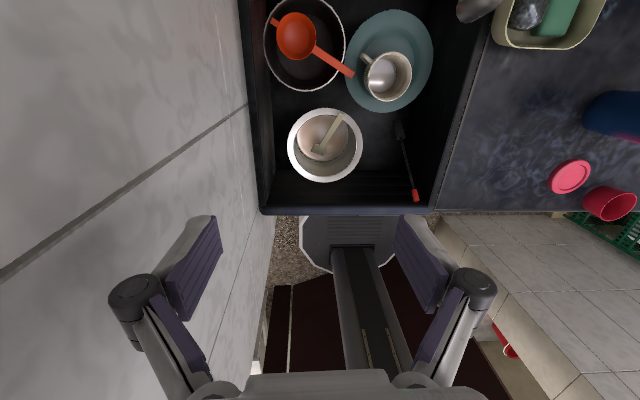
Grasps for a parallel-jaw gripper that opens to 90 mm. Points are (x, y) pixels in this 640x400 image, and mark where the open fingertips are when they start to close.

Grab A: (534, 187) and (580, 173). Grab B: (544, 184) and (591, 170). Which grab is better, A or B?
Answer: B

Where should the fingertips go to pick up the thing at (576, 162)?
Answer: [[550, 194], [586, 155]]

